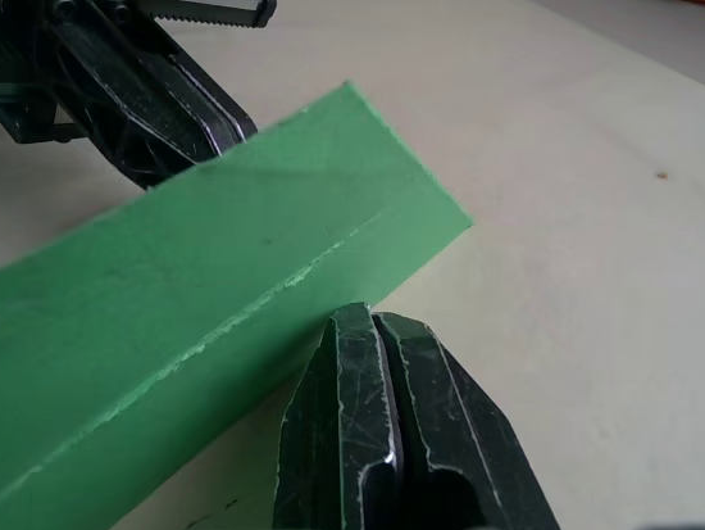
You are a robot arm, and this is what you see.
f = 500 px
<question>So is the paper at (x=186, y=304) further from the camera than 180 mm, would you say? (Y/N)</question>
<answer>N</answer>
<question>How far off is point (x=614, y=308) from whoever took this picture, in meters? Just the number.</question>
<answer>0.125</answer>
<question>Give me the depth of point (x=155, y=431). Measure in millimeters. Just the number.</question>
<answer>85</answer>
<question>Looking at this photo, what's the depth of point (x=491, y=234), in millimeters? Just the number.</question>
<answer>142</answer>
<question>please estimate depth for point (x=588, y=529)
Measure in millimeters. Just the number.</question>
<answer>89</answer>
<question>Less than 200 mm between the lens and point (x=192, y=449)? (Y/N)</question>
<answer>Y</answer>
